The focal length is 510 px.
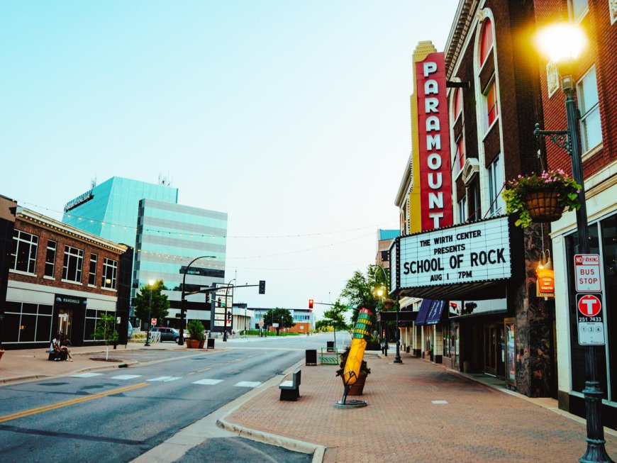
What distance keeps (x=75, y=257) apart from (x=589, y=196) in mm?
37573

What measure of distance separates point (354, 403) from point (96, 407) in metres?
6.56

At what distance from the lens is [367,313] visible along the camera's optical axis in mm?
14547

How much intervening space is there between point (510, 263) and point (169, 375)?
1455 cm

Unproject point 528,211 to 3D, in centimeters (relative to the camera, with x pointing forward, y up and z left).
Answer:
(905, 35, -393)

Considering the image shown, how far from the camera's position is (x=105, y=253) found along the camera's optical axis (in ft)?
146

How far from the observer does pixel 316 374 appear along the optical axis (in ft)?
75.8

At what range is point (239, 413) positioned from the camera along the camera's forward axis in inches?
474

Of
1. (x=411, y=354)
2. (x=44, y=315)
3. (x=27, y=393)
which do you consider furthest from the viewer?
(x=411, y=354)

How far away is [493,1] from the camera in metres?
19.9

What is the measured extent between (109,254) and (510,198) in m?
42.1

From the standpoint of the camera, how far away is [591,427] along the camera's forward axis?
7.00 m

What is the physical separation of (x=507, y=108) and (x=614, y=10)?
717cm

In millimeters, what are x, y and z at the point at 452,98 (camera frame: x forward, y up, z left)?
(26875, 7035, -7655)

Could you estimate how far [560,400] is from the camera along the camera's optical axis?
12.8 m

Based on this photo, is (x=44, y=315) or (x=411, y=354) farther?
(x=411, y=354)

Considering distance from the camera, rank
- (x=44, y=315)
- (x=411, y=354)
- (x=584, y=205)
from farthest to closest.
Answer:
(x=411, y=354)
(x=44, y=315)
(x=584, y=205)

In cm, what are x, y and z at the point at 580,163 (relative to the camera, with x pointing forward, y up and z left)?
(792, 106, -425)

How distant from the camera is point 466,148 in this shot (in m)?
24.1

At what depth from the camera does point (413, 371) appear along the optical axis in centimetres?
2517

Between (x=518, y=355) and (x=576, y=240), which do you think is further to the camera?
(x=518, y=355)

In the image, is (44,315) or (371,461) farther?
(44,315)

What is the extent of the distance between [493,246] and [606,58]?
6351 mm
